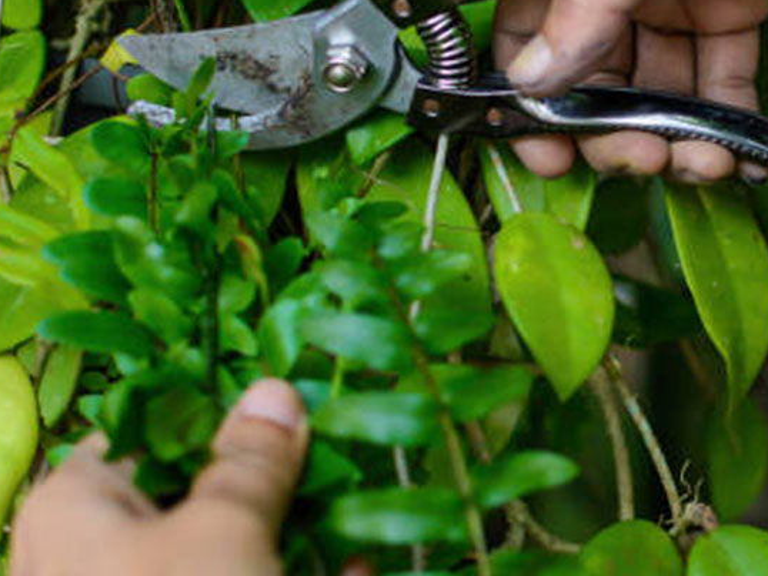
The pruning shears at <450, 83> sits 58.8 centimetres from the camera.
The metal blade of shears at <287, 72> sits 58.3 centimetres from the camera.
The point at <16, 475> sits 54.7 centimetres from the camera.
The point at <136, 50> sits 57.6 centimetres from the camera.
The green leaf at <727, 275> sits 60.6 centimetres from the camera.
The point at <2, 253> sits 53.5 centimetres from the camera.
